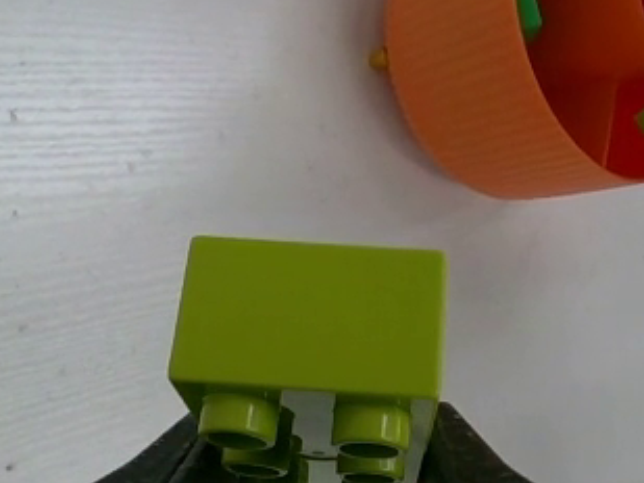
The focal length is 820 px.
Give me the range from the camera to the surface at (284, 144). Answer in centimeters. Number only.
35.8

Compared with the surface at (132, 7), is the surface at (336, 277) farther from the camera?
Nope.

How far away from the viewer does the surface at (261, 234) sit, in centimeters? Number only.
34.8

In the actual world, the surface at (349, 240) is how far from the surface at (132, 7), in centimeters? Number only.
13.3

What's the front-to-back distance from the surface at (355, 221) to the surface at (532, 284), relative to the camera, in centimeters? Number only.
6.8

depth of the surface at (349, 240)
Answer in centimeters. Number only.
37.5

